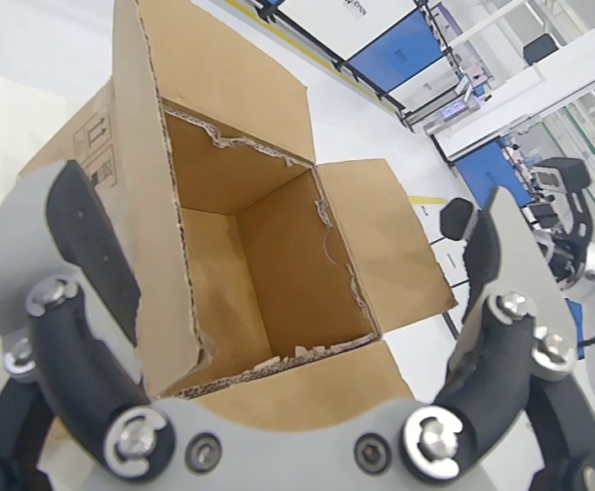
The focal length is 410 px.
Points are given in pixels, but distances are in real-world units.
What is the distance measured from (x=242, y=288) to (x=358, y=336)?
6.72 inches

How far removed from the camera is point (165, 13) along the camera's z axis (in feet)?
1.116

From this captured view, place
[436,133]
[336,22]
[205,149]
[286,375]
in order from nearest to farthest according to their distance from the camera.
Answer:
[286,375] → [205,149] → [336,22] → [436,133]

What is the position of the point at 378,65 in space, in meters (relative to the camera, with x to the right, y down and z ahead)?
(0.884, -1.918, 4.080)

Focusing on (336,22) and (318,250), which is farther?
(336,22)

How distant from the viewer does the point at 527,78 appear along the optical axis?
5541 mm

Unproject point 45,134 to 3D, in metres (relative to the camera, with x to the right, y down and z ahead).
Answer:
(-0.275, -0.118, 0.411)

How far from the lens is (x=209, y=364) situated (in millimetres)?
475

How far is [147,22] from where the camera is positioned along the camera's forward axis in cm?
32.0

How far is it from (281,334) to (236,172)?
8.57 inches

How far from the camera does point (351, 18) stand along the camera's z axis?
3.226 m

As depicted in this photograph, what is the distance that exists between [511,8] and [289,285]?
7.508 metres

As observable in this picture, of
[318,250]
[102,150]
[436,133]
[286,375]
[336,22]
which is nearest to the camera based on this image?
[102,150]

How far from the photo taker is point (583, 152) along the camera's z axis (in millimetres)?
7091

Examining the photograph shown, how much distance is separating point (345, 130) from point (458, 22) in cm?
472.6

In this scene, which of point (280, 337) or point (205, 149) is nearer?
point (205, 149)

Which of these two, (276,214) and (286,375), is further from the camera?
(276,214)

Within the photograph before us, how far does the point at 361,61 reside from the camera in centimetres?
391.4

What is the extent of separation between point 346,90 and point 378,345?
12.415 feet

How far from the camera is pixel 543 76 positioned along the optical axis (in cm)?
542.5

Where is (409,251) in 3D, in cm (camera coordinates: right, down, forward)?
(14.5, 0.7, 53.8)

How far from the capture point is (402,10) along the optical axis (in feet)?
10.953

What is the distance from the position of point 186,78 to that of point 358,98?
401.0 centimetres
